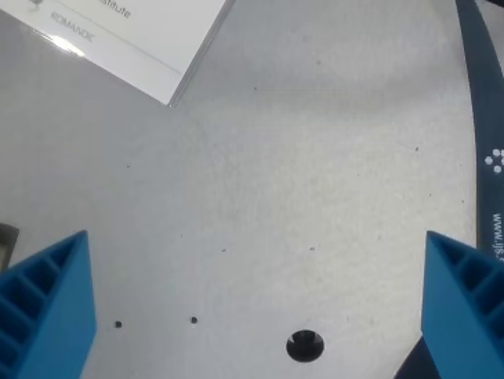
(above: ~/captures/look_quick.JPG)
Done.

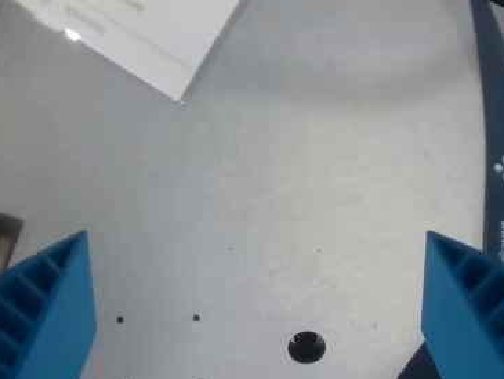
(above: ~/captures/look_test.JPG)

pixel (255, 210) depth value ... 36.9 cm.
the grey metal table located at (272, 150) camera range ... 35.9 cm.
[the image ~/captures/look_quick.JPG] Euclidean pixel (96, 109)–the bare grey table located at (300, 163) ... 9.0 cm.
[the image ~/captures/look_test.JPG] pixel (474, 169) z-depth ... 36.2 cm.
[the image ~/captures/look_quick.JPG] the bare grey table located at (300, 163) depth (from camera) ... 36.3 cm.
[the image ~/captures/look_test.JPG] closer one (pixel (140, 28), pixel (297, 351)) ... Pixel (140, 28).
